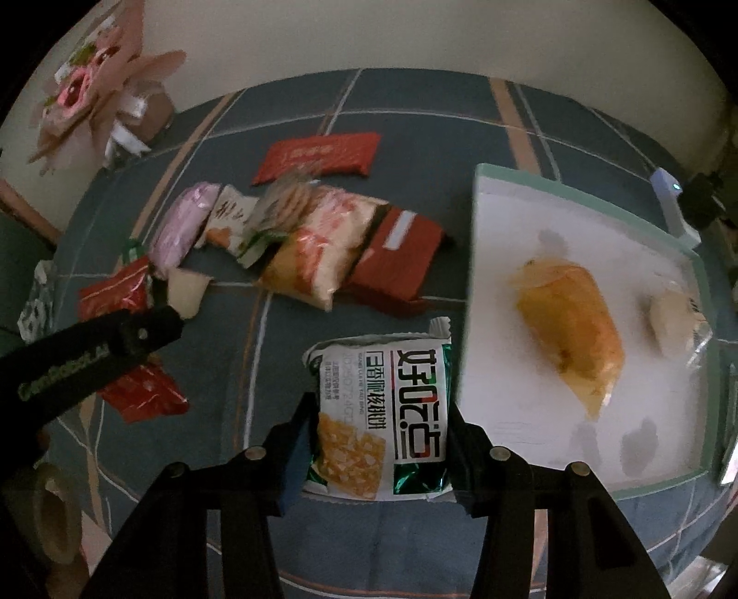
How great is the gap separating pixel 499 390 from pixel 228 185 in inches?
11.47

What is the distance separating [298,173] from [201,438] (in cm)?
21.3

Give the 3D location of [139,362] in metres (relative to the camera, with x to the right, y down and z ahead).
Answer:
(-0.108, 0.018, 0.097)

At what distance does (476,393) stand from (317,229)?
144mm

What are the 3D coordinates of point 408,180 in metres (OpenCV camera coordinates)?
(0.031, -0.123, 0.220)

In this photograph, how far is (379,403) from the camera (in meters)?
0.096

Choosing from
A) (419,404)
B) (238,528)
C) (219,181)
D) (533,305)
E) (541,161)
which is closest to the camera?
(238,528)

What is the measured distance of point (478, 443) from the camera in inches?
3.22

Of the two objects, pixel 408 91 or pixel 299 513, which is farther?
pixel 408 91

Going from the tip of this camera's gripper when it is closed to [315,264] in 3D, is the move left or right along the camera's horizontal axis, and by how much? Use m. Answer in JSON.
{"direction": "left", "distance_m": 0.035}

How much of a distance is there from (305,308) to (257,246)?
6.1 cm

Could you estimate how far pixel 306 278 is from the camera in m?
0.162

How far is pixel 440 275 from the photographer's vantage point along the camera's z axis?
193 millimetres

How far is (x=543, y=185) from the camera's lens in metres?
0.181

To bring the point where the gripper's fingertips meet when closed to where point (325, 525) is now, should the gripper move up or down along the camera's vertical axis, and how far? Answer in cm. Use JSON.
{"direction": "down", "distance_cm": 9.6}

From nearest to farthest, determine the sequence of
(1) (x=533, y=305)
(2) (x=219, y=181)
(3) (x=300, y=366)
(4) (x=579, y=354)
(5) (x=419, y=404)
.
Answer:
(5) (x=419, y=404) < (4) (x=579, y=354) < (1) (x=533, y=305) < (3) (x=300, y=366) < (2) (x=219, y=181)

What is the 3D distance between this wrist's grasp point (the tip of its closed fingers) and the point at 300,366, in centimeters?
7.4

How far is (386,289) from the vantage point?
0.169 metres

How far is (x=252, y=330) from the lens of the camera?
0.640ft

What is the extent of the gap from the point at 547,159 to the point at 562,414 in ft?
0.816

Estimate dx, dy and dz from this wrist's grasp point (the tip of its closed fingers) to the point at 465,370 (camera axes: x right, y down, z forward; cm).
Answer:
(5.8, -0.7, 4.2)

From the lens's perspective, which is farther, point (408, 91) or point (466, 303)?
point (408, 91)

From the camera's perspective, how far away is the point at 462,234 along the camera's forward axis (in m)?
0.200

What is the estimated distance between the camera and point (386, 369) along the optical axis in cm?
10.0

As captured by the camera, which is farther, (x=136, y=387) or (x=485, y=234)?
(x=485, y=234)

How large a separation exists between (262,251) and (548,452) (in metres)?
0.252

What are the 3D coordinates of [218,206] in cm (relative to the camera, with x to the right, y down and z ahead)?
(-13.9, -10.7, 21.3)
